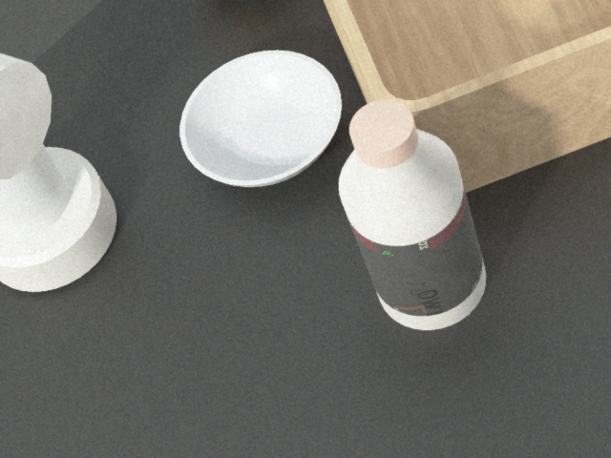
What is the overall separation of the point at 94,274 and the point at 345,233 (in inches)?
5.81

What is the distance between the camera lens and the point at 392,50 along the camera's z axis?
884 millimetres

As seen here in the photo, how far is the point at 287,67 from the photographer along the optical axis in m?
0.875

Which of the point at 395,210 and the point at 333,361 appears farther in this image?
the point at 333,361

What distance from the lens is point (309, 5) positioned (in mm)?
924

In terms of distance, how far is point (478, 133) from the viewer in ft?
2.565

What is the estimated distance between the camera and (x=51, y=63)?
0.949 meters

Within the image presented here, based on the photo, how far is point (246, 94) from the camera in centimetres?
88.4

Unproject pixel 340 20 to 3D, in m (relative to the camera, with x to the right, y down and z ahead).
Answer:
(0.019, -0.113, 0.803)

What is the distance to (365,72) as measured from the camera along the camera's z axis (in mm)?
777

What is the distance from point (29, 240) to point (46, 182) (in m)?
0.038

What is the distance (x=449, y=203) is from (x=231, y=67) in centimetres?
22.5

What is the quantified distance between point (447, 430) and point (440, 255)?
9.2 cm

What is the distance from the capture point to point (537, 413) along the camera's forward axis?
740 millimetres

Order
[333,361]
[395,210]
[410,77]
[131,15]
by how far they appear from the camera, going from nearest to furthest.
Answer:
[395,210] → [333,361] → [410,77] → [131,15]

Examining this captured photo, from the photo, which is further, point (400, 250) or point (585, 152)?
point (585, 152)

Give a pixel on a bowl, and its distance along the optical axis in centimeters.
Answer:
[261,118], 87.8 centimeters

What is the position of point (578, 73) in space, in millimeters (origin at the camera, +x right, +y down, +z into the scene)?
(141, -80, 767)
